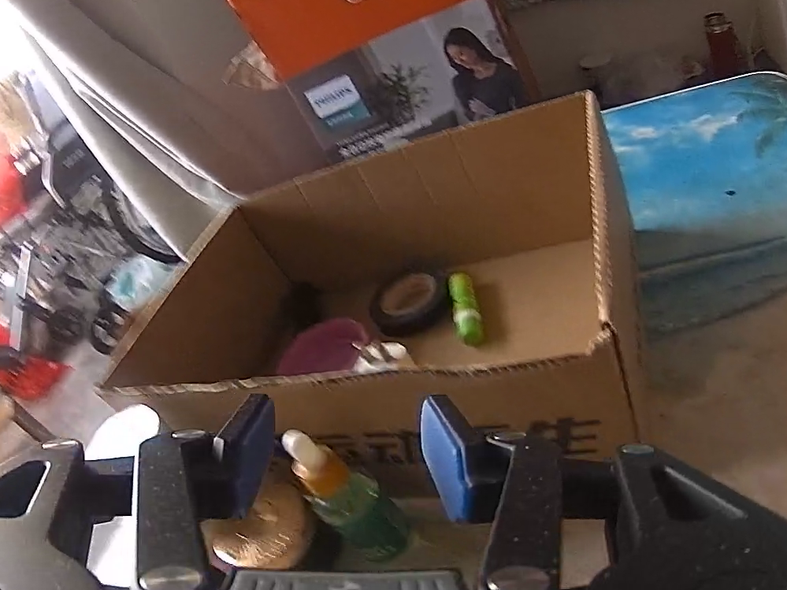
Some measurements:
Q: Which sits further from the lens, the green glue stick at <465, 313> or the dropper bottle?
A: green glue stick
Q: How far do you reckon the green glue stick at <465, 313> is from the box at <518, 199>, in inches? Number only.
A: 3.9
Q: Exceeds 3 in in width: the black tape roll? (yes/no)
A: no
